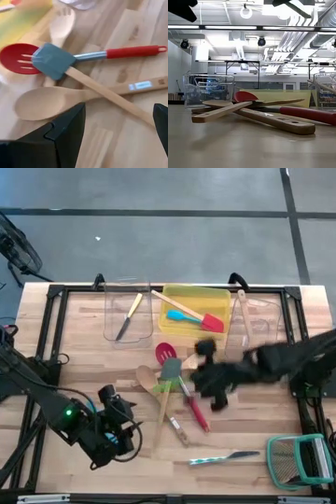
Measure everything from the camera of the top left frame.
To center the red slotted spoon located at 18,58 on the tool axis, the gripper moves 0.190 meters left and 0.002 meters up.
The remaining forward travel before the fingers are even with the red slotted spoon located at 18,58 is 0.212 meters.
